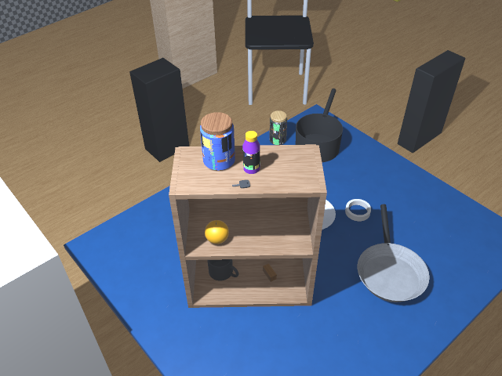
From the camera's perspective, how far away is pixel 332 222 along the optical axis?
193.9 cm

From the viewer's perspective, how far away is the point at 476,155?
3.188 m

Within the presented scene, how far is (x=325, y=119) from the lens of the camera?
2270mm

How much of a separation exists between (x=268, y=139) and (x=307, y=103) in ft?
4.477

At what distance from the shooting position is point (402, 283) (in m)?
1.754

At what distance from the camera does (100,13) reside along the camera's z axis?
4596 mm

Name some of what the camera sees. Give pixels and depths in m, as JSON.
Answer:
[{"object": "pan", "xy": [392, 269], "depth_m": 1.796}, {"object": "mug", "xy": [221, 271], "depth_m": 1.716}]

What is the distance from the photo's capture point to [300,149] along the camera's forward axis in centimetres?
144.6

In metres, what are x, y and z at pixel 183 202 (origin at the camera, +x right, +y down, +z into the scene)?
(-0.196, 0.042, 1.500)

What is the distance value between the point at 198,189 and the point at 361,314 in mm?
729

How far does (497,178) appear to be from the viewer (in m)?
3.042

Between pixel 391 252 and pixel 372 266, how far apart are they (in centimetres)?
9.1

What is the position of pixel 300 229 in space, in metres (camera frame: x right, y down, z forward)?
(0.151, 0.127, 1.576)

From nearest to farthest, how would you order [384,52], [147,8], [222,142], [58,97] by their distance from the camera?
1. [222,142]
2. [58,97]
3. [384,52]
4. [147,8]

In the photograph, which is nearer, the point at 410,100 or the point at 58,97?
the point at 410,100

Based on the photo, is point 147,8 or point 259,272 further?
point 147,8

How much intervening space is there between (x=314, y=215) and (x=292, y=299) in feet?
1.267

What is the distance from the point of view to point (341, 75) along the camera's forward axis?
3.844 meters
